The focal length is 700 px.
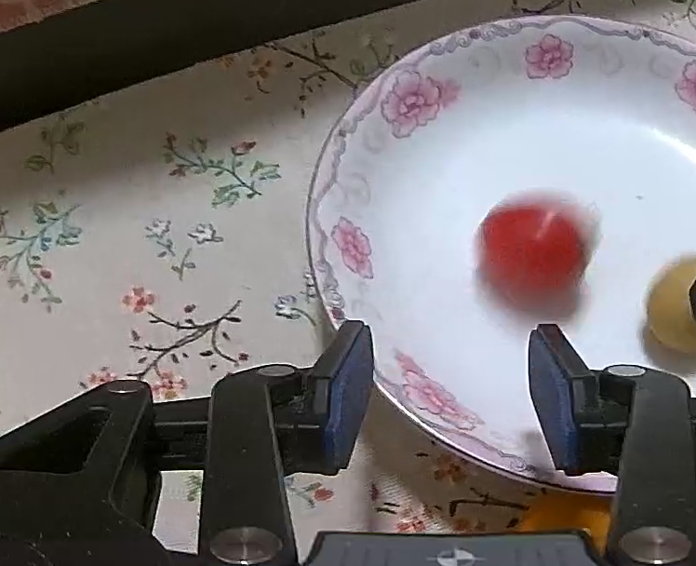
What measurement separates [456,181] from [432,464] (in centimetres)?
10.0

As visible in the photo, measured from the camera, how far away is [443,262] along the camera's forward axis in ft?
0.74

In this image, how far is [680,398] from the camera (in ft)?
0.32

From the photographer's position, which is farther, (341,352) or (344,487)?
(344,487)

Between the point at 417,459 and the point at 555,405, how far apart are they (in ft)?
0.28

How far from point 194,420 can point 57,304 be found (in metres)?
0.15

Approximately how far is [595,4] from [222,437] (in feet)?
0.92

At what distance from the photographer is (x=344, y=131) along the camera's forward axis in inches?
8.87

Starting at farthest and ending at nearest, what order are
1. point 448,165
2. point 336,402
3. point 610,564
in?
point 448,165
point 336,402
point 610,564

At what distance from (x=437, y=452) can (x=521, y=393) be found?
30 mm

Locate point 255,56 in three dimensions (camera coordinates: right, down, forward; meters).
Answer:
(-0.041, -0.094, 0.282)

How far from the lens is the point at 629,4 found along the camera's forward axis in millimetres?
290

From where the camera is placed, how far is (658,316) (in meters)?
0.20

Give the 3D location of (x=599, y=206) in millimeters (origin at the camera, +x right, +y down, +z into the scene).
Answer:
(88, -26, 232)

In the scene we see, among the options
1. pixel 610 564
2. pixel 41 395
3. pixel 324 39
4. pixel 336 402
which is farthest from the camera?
pixel 324 39

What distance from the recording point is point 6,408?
21.7 centimetres

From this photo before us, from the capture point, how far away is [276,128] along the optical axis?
10.74 inches

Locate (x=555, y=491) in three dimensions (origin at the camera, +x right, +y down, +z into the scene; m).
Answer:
(0.052, 0.056, 0.171)

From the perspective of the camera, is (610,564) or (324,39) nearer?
(610,564)

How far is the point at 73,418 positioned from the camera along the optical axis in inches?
3.66

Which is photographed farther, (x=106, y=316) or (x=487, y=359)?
(x=106, y=316)

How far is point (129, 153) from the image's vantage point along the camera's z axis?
0.27 metres

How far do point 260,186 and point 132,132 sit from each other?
0.212ft
